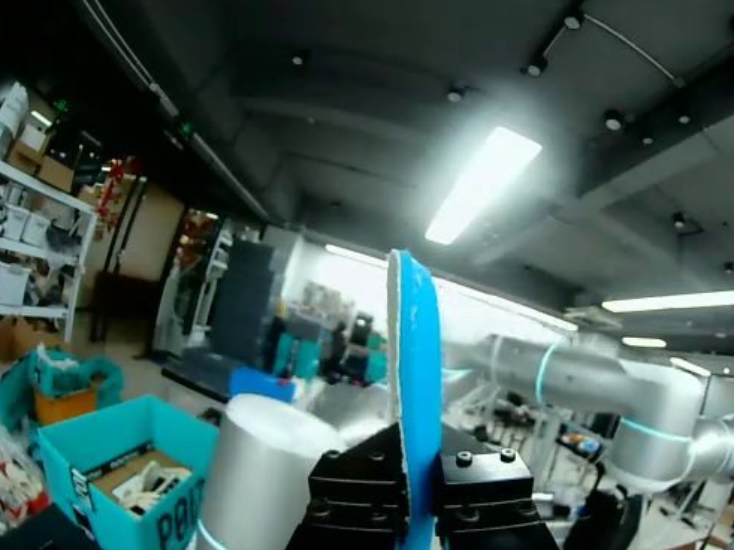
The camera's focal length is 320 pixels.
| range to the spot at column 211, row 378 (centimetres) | 146.1 |
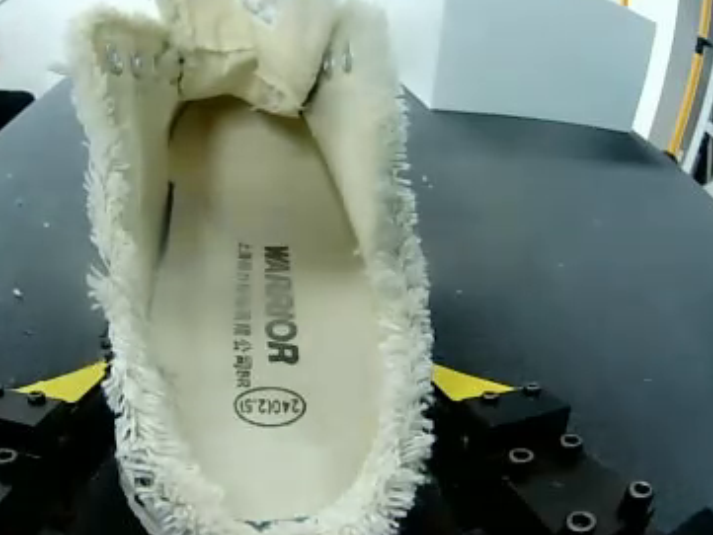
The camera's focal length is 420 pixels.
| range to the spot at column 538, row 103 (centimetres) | 36.1 |
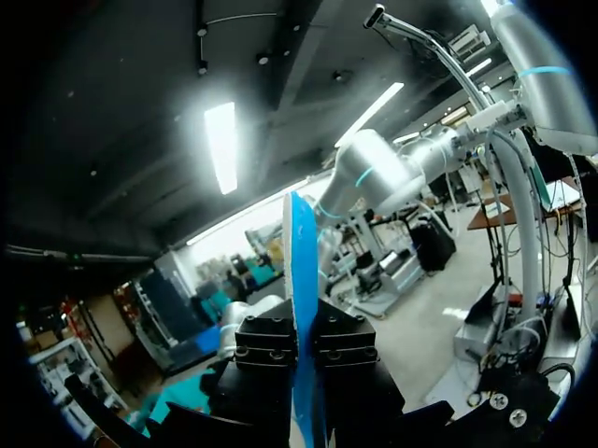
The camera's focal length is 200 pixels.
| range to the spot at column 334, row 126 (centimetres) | 413.2 |
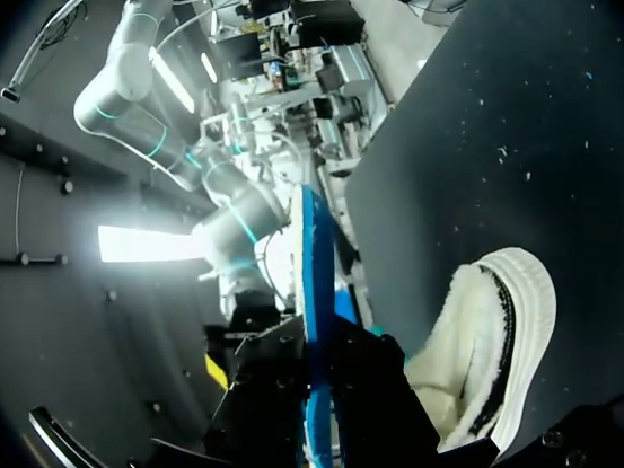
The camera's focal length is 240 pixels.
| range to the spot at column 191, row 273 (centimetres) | 361.4 |
